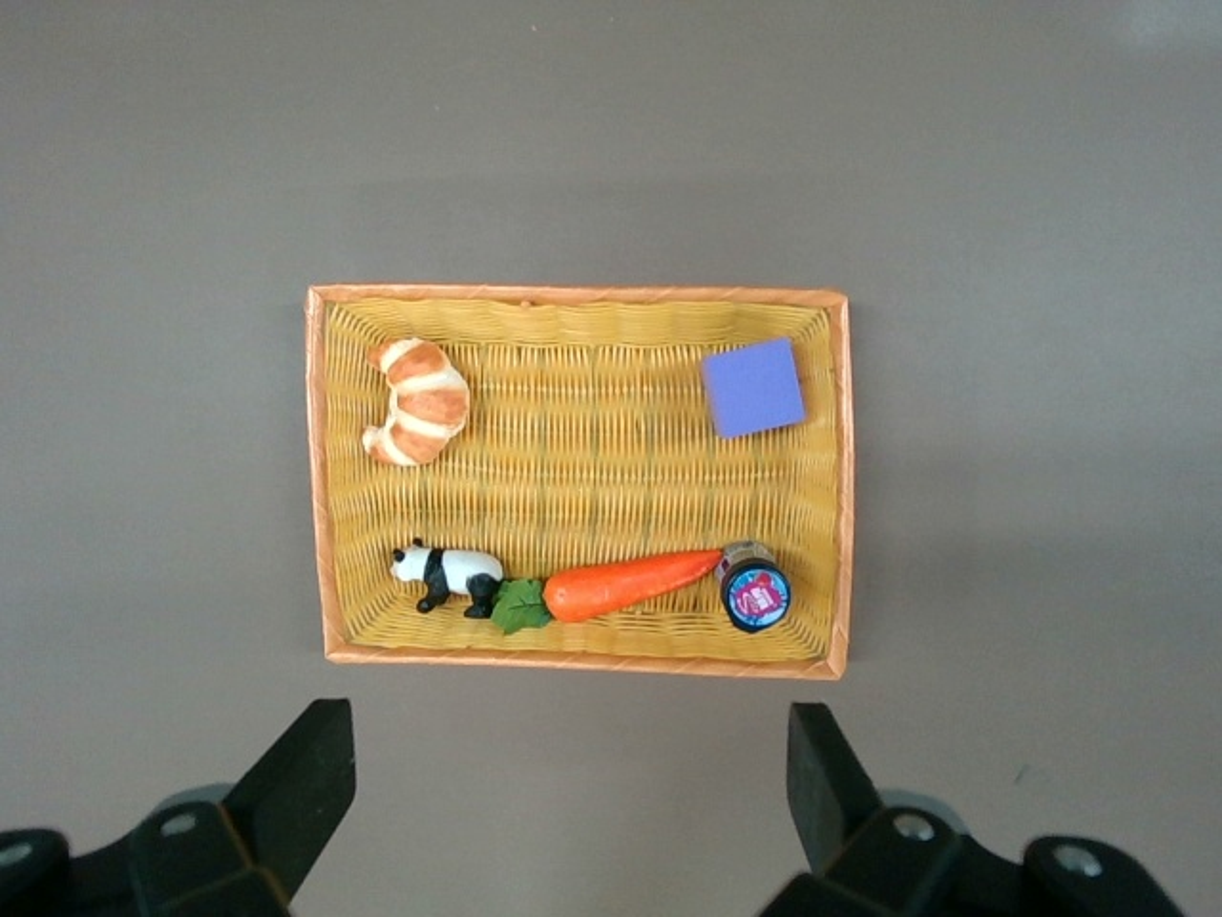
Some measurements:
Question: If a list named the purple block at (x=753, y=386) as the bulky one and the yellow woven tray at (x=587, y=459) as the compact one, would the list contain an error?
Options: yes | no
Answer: yes

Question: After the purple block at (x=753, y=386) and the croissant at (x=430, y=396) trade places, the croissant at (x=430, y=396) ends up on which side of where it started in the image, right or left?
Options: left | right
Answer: right

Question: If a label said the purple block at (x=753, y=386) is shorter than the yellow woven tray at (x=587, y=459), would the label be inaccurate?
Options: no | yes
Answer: no

